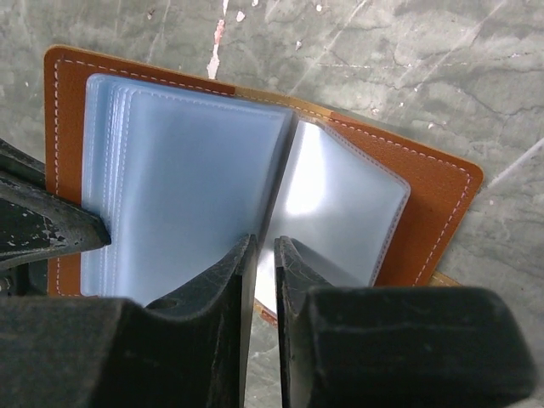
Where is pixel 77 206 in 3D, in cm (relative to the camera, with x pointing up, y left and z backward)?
(-0.2, 7.4, -12.2)

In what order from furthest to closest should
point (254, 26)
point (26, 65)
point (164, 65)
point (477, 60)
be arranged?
point (26, 65), point (164, 65), point (254, 26), point (477, 60)

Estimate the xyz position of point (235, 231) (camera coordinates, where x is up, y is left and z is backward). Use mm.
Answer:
(-12, 17, -136)

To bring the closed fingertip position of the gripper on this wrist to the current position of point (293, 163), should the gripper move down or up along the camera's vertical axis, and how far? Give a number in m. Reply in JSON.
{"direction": "up", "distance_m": 0.032}

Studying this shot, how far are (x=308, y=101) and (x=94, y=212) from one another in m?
0.093

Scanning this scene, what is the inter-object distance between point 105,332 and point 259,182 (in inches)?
3.98

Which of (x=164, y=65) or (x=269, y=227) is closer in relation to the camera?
(x=269, y=227)

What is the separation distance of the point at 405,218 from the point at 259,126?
0.209 ft

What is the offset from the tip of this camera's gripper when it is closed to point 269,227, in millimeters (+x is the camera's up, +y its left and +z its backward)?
(6, 1, 7)

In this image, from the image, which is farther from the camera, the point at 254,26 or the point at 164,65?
the point at 164,65

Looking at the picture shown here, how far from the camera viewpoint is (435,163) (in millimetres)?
116

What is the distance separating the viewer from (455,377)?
0.094ft

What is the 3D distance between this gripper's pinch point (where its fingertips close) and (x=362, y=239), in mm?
42

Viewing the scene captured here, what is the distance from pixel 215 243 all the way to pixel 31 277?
23.6 centimetres

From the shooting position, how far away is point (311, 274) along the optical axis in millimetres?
97

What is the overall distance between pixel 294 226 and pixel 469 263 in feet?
0.217

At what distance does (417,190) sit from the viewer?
11.9cm

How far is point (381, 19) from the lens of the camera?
4.62 inches

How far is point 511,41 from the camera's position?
0.335 ft

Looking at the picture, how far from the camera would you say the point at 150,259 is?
0.432ft

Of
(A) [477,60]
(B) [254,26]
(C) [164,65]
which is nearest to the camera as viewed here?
(A) [477,60]

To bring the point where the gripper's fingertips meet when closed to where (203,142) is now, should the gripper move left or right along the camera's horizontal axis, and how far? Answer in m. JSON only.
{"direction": "left", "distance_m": 0.023}

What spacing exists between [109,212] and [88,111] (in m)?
0.037

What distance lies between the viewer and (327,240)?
131mm

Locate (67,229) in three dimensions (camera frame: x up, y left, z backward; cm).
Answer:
(-1.0, 7.6, -12.0)

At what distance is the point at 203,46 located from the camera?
15.3cm

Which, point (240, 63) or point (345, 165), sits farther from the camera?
point (240, 63)
